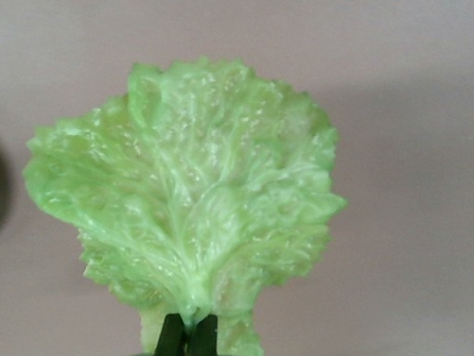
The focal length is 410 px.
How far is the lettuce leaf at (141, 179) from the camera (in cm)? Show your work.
Real size ≈ 11.9 cm
Opposite edges: (40, 129), (313, 265)
Size in the image = √((313 − 40)² + (265 − 129)²) = 305 px
Depth = focal length × real size / size in the image = 410 × 11.9 / 305 = 16.0 cm
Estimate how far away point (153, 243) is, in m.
0.150
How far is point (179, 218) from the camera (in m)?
0.149
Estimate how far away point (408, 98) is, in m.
0.445
